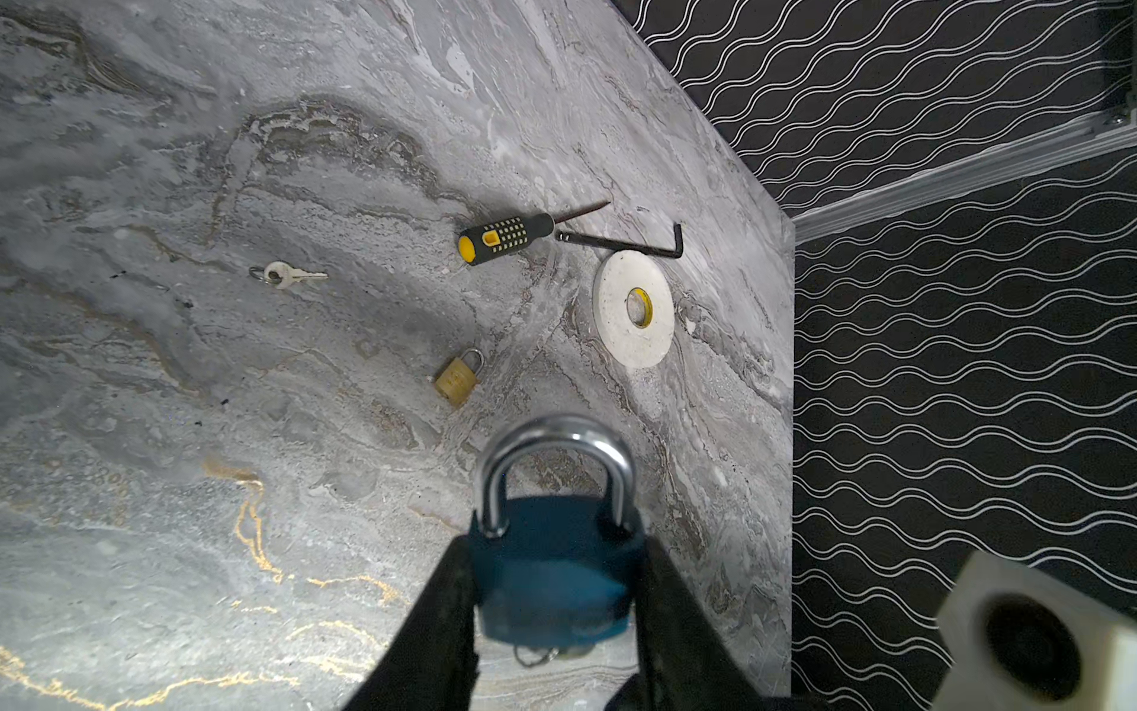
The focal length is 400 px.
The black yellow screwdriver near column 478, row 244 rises three centimetres from the tabletop.
